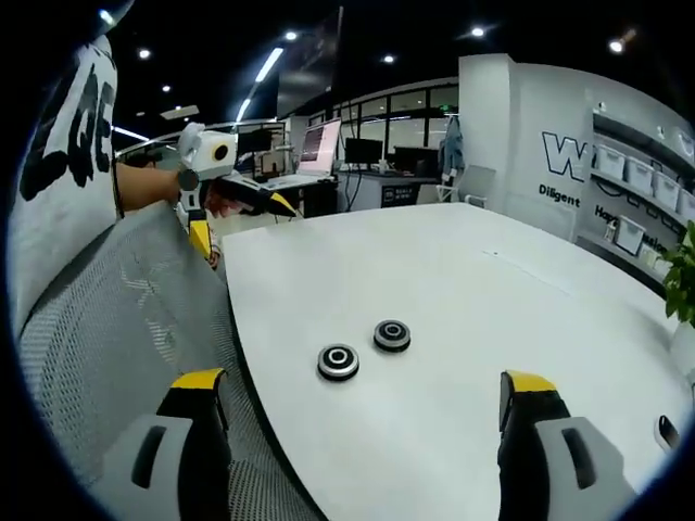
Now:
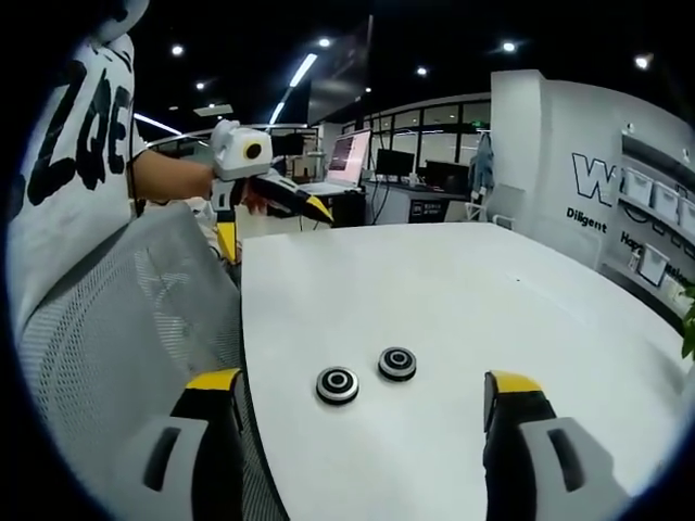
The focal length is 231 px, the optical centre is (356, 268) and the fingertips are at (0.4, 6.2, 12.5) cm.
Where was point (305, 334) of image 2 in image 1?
[298, 317]
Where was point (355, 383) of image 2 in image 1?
[355, 358]
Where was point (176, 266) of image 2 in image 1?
[164, 263]
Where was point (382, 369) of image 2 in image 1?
[378, 342]
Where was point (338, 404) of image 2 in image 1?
[340, 380]
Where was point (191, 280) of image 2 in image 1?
[177, 278]
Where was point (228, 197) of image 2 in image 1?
[197, 197]
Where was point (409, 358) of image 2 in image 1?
[403, 330]
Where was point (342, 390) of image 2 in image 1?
[343, 366]
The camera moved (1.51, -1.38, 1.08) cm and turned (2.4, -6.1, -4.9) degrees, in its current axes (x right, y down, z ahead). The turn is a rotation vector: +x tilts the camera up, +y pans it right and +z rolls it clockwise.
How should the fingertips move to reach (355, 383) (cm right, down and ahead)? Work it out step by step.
In image 1: (355, 358)
Lens distortion: too large to triangulate
Estimated depth ≈ 21.4 cm
Right of the camera ≈ -0.1 cm
Down from the camera ≈ 11.7 cm
Offset = (right, down, depth) - fingertips = (-0.1, 11.7, 21.4) - (0.4, 6.2, 12.5) = (-0.5, 5.5, 8.9) cm
If I closed now, would that point be between the fingertips? no
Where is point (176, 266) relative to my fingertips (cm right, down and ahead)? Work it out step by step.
In image 1: (164, 263)
Lens distortion: too large to triangulate
Estimated depth ≈ 22.1 cm
Right of the camera ≈ -22.1 cm
Down from the camera ≈ -0.3 cm
Offset = (right, down, depth) - fingertips = (-22.1, -0.3, 22.1) - (0.4, 6.2, 12.5) = (-22.5, -6.5, 9.6) cm
If I closed now, would that point be between the fingertips? no
